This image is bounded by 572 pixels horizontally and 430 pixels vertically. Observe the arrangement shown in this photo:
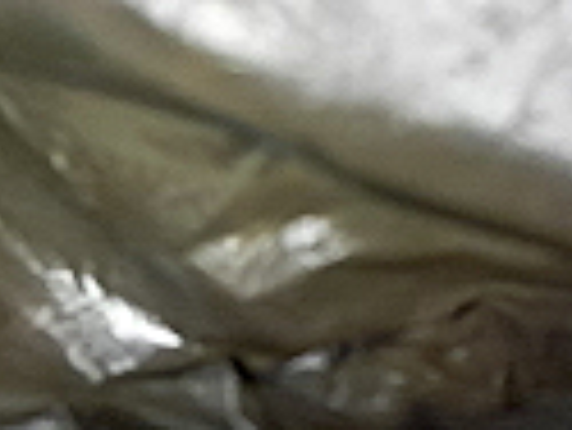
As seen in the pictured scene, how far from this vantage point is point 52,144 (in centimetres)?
17.9

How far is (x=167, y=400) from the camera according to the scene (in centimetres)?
15.1

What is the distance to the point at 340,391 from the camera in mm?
148

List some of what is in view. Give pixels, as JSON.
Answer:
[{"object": "trash bag", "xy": [281, 208]}]

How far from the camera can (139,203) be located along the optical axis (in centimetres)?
17.3

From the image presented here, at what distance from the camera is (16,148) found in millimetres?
178

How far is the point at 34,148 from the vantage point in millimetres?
179

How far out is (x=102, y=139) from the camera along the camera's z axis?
17.3cm
